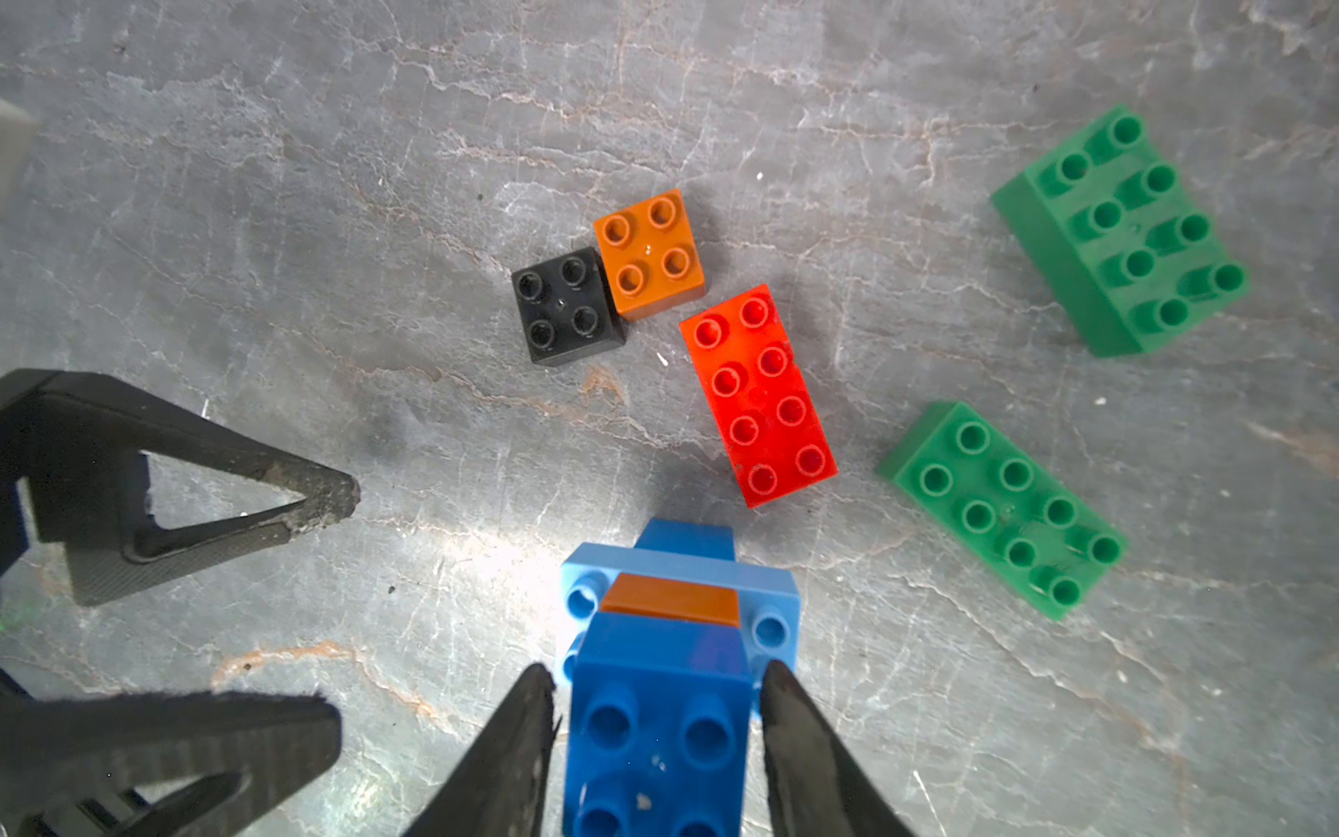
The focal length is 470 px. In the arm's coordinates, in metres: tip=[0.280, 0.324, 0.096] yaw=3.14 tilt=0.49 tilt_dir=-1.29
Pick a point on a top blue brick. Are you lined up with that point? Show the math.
Top blue brick: at (660, 726)
Where the gripper would land: (658, 684)
Error right in the picture ≈ 0.002 m
Error up in the picture ≈ 0.001 m
Picture right, in the arm's axes = (cos(yaw), sin(yaw)) = (cos(3.14), sin(3.14)) = (-1.000, 0.002)
Picture up, in the arm's axes = (-sin(yaw), cos(yaw)) = (-0.002, -1.000)
Move = error right × picture right + error up × picture up = 0.002 × (-1.000, 0.002) + 0.001 × (-0.002, -1.000) = (-0.002, -0.001) m
Target = tip + move = (0.280, 0.324) + (-0.002, -0.001) = (0.278, 0.323) m
Distance to move = √((-0.002)² + (-0.001)²) = 0.002 m
Lined up (within 0.02 m)? 0.002 < 0.02, so yes
